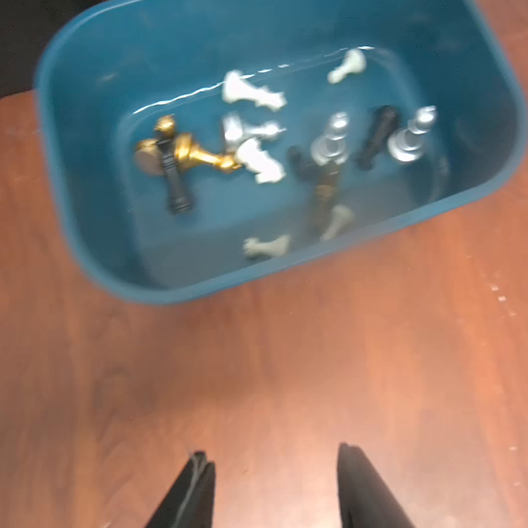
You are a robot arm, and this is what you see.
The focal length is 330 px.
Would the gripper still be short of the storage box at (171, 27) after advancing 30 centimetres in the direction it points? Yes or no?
No

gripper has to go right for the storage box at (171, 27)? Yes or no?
No

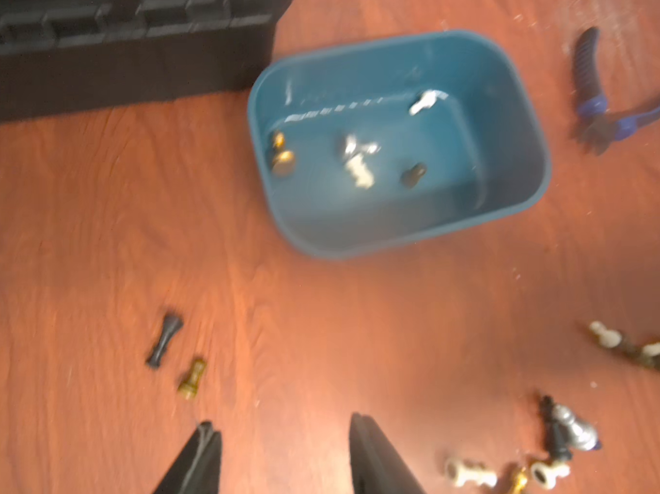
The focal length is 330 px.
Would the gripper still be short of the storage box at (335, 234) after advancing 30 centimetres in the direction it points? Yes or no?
No

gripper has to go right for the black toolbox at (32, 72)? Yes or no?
No

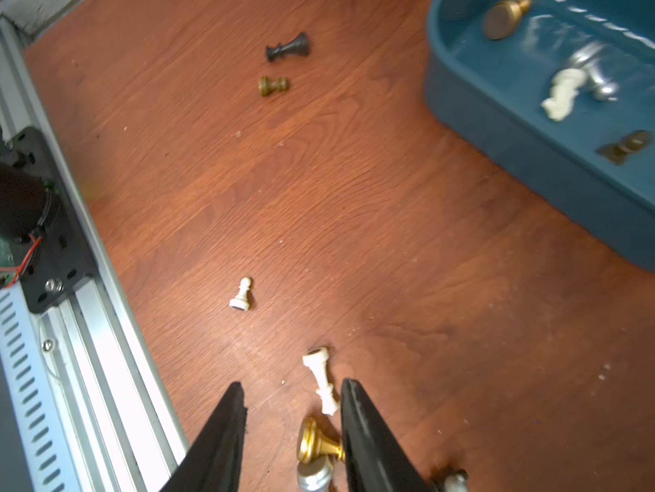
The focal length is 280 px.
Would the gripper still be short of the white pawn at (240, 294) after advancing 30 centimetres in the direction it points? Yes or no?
No

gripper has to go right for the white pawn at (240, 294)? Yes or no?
No

